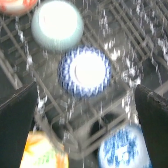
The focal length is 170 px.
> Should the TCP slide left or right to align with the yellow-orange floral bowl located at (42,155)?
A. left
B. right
A. left
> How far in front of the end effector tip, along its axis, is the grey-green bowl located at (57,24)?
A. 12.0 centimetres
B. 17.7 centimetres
B. 17.7 centimetres
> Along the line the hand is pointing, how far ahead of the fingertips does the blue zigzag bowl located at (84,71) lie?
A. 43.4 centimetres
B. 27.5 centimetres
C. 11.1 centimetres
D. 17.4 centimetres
C. 11.1 centimetres
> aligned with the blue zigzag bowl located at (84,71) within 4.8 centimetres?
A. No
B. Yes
A. No
